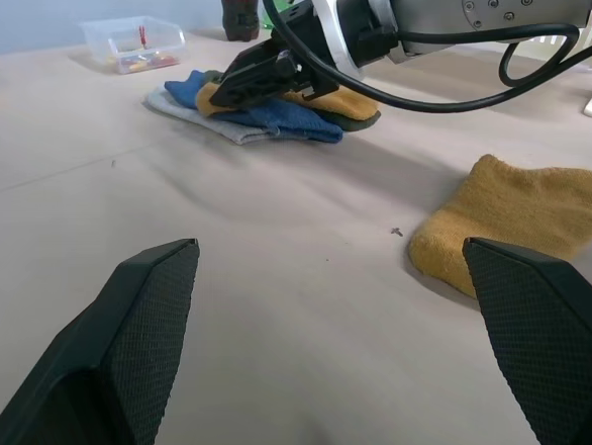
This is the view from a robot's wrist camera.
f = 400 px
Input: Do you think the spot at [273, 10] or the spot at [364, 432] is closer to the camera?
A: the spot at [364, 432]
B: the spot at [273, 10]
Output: A
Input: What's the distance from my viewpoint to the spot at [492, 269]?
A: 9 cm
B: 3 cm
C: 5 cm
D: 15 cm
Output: A
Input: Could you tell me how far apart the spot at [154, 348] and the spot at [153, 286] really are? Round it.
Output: 1 cm
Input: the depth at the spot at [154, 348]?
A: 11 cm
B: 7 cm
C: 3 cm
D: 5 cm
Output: B
